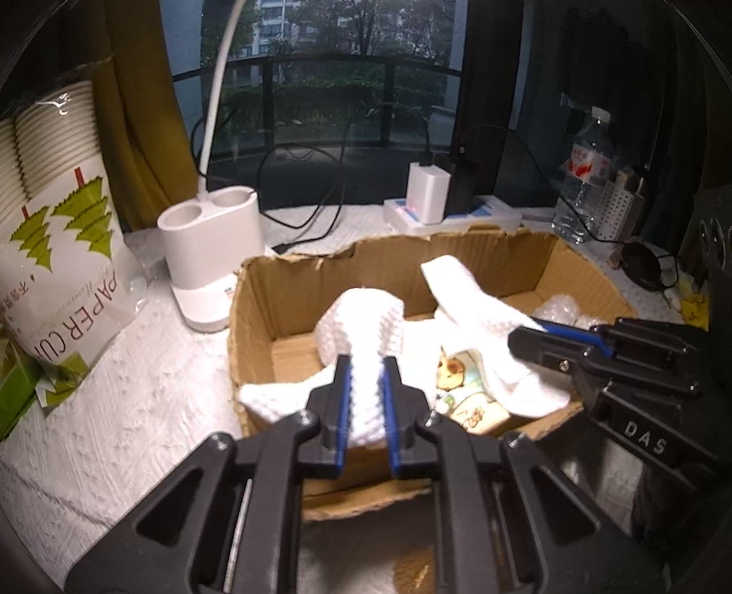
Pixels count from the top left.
Is the distance from the camera to the surface at (294,334) greater than the distance to the surface at (361,122)? Return a boolean. Answer: false
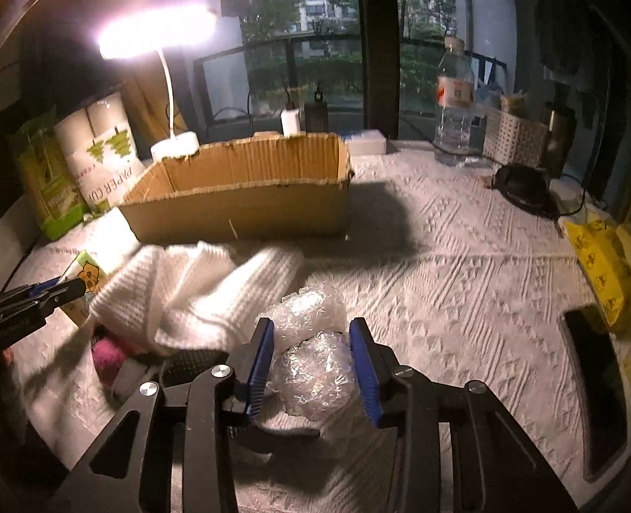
Is the distance from the camera to the surface at (255,206) greater than the distance to the surface at (250,352)? Return a boolean. Answer: true
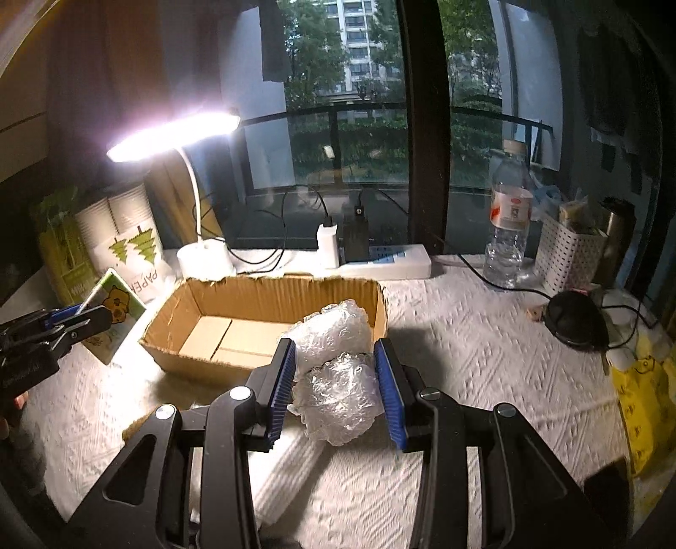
Is the distance from the camera to the surface at (471,221) greater than the distance to the surface at (530,373)? Return a boolean. Answer: true
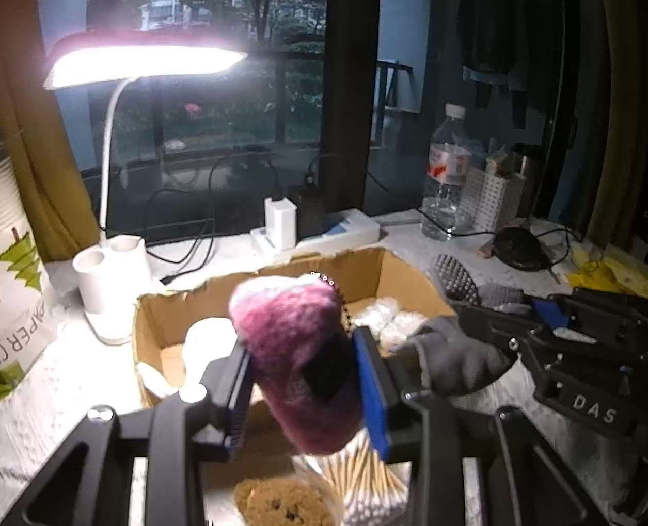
Is the distance from the camera to the surface at (50,108) greater than the distance to the surface at (535,352)? Return a boolean. Answer: true
